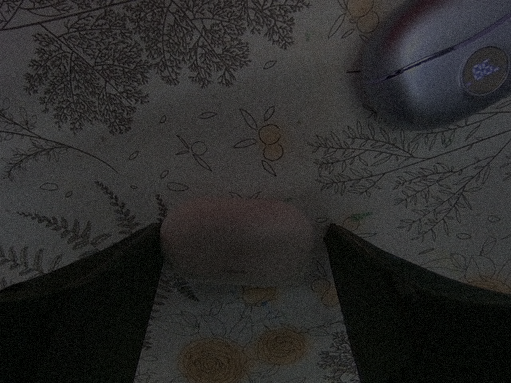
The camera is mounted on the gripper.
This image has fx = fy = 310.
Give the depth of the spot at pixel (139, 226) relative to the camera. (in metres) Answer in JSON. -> {"estimate_m": 0.15}
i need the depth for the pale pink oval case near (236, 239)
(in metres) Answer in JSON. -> {"estimate_m": 0.13}
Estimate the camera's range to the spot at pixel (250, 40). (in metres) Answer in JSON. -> {"estimate_m": 0.12}
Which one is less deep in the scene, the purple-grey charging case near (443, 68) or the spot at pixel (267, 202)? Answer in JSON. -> {"estimate": "purple-grey charging case near (443, 68)"}
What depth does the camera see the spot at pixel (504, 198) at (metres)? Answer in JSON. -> {"estimate_m": 0.15}
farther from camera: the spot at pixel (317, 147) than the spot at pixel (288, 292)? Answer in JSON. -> {"estimate": false}
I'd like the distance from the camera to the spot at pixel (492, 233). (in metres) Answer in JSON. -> {"estimate_m": 0.15}
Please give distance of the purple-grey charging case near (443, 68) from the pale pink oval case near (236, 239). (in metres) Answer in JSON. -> {"estimate_m": 0.10}
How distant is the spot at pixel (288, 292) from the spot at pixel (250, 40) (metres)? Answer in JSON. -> {"estimate_m": 0.12}
